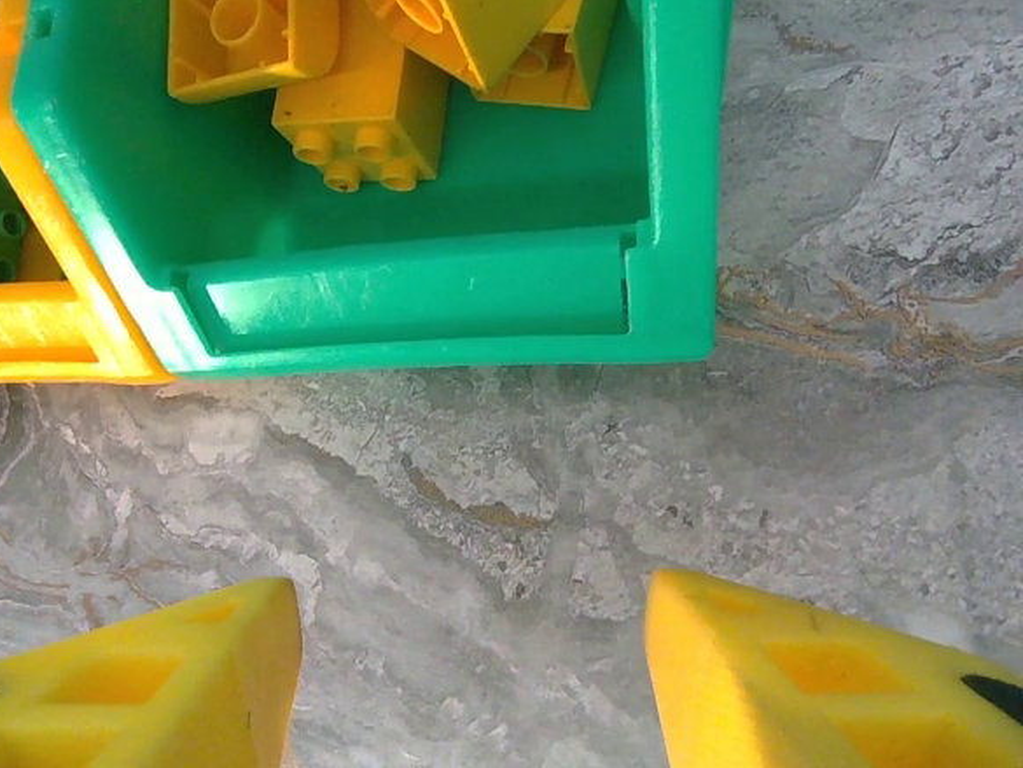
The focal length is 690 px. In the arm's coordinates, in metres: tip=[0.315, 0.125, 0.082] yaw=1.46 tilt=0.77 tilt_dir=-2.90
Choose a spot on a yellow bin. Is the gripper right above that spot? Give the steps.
Yellow bin: pixel (56, 322)
Where the gripper would land: (566, 578)
Offset right in the picture ≈ -0.107 m
Offset up in the picture ≈ 0.060 m
Picture right, in the arm's axes = (cos(yaw), sin(yaw)) = (cos(1.46), sin(1.46)) = (0.111, 0.994)
Picture up, in the arm's axes = (-sin(yaw), cos(yaw)) = (-0.994, 0.111)
Move = offset right * picture right + offset up * picture up = -0.107 * (0.111, 0.994) + 0.060 * (-0.994, 0.111) = (-0.072, -0.100) m
Target = tip + move = (0.315, 0.125) + (-0.072, -0.100) = (0.243, 0.025) m
Distance to move = sqrt((-0.072)^2 + (-0.100)^2) = 0.123 m
Lined up (within 0.02 m)? 0.123 >= 0.02, so no
